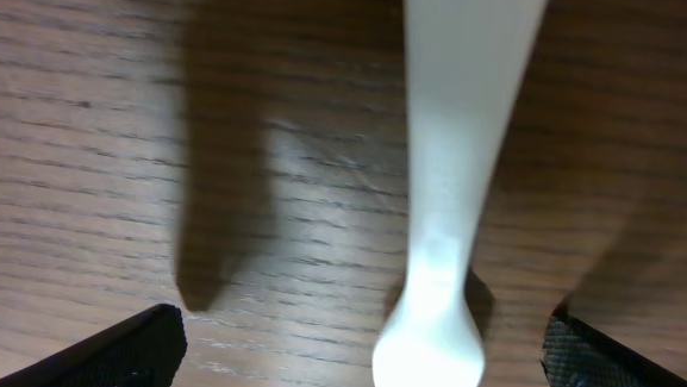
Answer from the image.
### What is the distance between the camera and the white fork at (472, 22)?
5.8 cm.

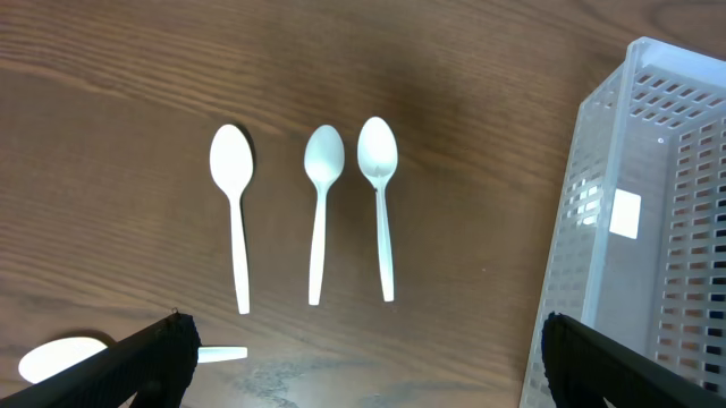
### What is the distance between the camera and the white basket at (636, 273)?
34.4 cm.

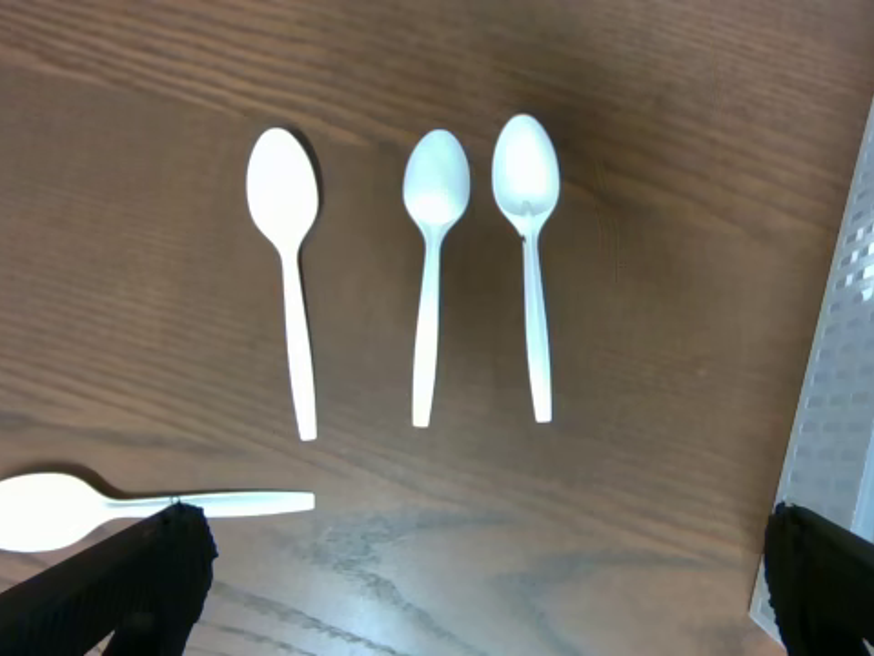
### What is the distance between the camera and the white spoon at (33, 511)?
29.9 cm.

